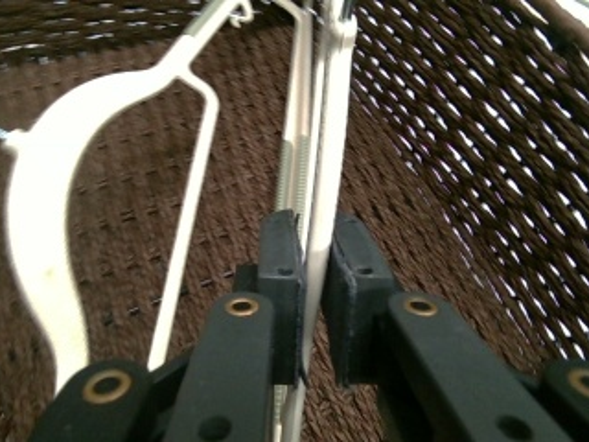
The z-distance from the camera to pixel (x=319, y=356) is 20.2 cm.
The range from the camera to pixel (x=413, y=376) is 6.2 cm.
The camera depth at pixel (x=225, y=249) is 21.3 cm.
The z-distance from the camera to pixel (x=358, y=175) is 25.2 cm.
Pixel (x=413, y=376) and pixel (x=358, y=175) are 19.8 cm apart.
Measured from the camera, pixel (x=293, y=85) sits behind pixel (x=512, y=181) by 6.9 cm.
